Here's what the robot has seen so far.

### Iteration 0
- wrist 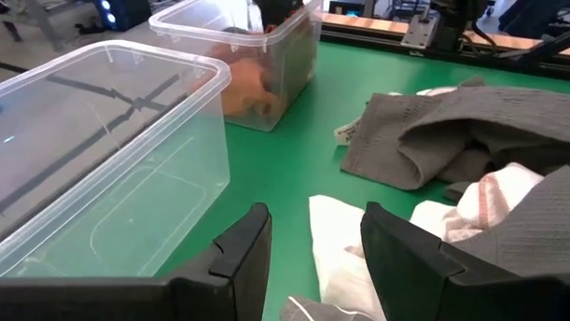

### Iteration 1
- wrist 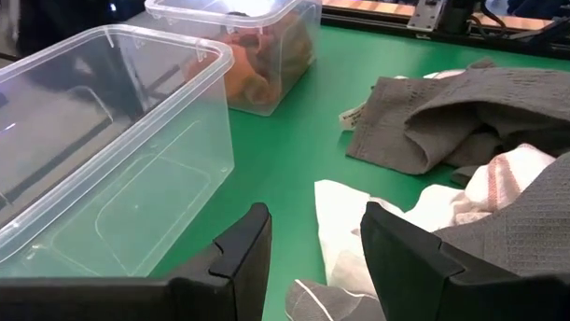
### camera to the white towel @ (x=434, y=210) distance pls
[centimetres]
~28.7 cm

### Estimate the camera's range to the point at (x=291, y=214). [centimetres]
~34.1 cm

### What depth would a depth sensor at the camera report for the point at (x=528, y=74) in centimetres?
~28.5 cm

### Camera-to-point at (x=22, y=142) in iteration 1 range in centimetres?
~29.9 cm

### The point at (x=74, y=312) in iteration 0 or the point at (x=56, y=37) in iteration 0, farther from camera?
The point at (x=56, y=37) in iteration 0

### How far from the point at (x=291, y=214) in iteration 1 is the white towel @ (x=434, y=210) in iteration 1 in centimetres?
~14.7 cm

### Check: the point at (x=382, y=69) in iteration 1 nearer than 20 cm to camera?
No

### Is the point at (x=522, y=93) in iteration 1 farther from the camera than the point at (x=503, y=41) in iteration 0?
No

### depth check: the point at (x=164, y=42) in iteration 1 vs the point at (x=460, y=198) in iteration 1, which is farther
The point at (x=164, y=42) in iteration 1

